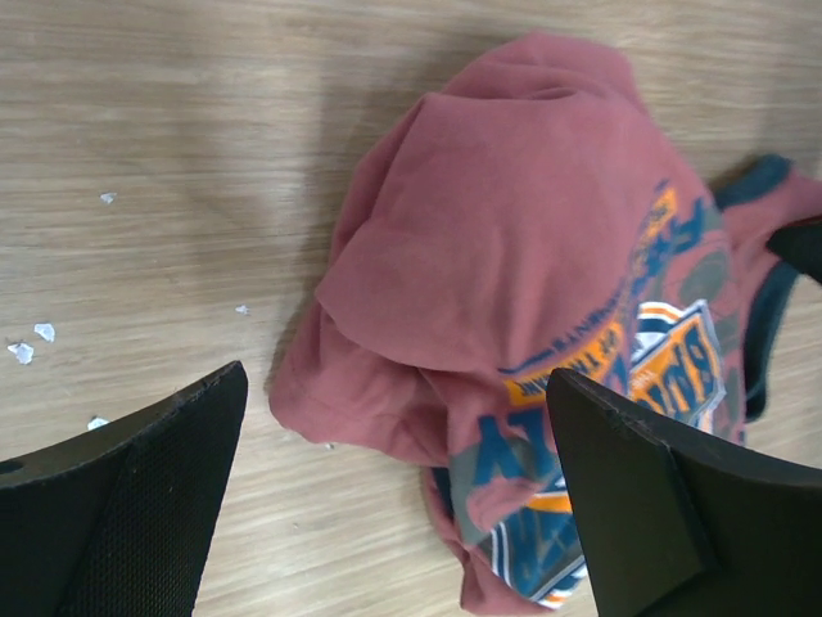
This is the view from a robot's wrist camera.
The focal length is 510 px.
remaining fingertip advance to the small white scrap near (23, 352)? [millimetres] No need to be exact. Just the number.
Answer: 19
Looking at the gripper, is the small white scrap near (23, 352) off to its left or its right?
Answer: left
